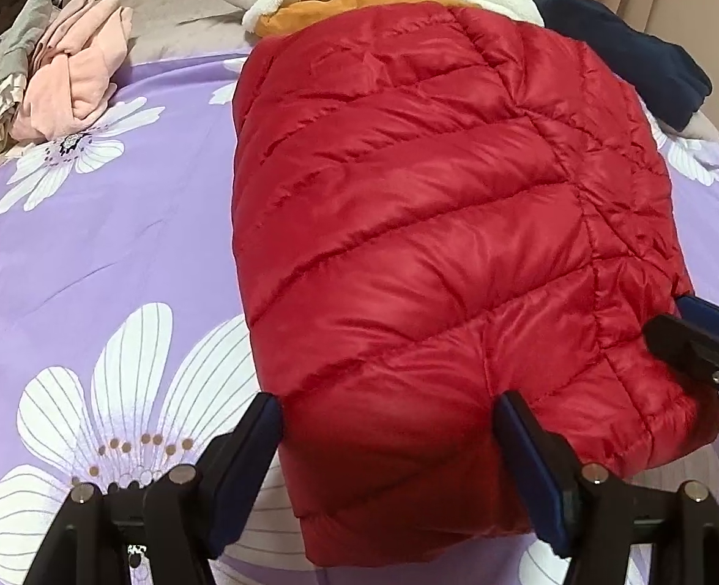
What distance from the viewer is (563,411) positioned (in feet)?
0.350

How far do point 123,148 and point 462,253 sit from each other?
40.8 cm

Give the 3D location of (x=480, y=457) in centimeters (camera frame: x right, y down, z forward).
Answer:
(3.4, 4.8, 9.8)

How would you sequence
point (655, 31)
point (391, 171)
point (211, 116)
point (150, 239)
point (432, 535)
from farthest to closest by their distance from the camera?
point (655, 31)
point (211, 116)
point (150, 239)
point (391, 171)
point (432, 535)

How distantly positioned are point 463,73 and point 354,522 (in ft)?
0.546

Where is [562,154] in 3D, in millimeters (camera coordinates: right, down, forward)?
(78, -55, 125)

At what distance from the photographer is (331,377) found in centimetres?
10.7

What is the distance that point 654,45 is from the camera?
382mm

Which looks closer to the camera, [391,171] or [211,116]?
[391,171]

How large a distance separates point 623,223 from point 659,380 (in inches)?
2.54

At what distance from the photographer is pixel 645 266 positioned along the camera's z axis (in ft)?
0.391

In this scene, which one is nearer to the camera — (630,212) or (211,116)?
(630,212)

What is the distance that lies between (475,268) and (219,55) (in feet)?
1.685

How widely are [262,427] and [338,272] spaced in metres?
0.051

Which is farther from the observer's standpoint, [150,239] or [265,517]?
[150,239]

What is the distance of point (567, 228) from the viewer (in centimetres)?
11.8

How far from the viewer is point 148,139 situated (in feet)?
1.153

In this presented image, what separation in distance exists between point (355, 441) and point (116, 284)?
0.706ft

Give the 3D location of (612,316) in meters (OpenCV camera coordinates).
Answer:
(0.092, 0.008, 0.116)

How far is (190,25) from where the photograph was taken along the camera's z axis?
45.5 cm

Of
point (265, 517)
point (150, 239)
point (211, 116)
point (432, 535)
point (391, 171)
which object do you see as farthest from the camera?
point (211, 116)

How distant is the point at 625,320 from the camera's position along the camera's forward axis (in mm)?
116

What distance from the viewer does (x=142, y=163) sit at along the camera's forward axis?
1.050 ft
